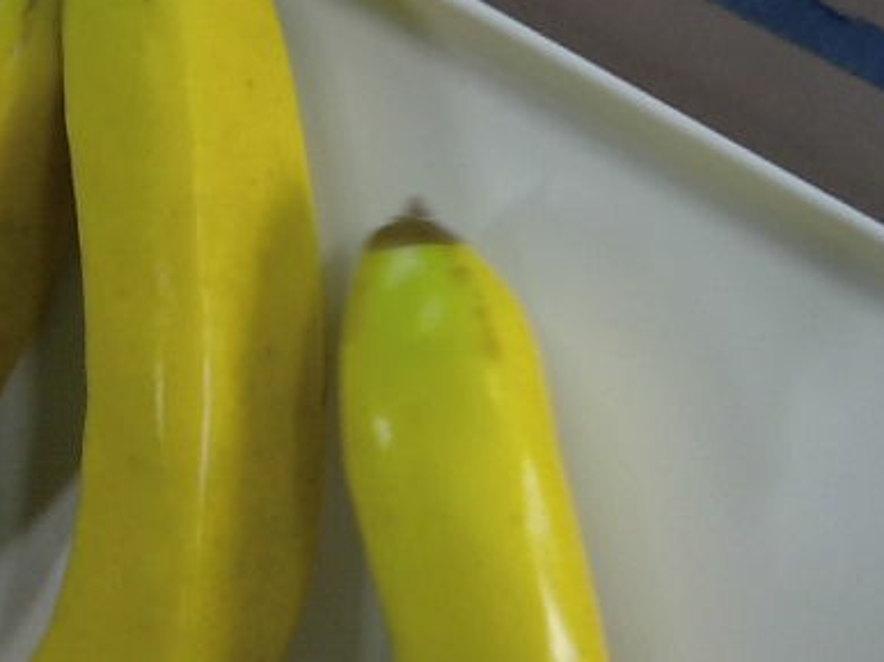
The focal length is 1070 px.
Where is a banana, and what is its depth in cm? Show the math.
Location: (452, 456)
Edge pixels: (358, 516), (561, 471)
Size in the image = sqrt((561 - 358)^2 + (516 - 471)^2) = 208 px
Physical size ≈ 3.3 cm
Distance from the camera = focal length * physical size / size in the image = 1070 * 3.3 / 208 = 17.0 cm
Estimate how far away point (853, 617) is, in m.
0.196
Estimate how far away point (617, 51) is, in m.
0.204
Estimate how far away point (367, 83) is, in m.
0.208
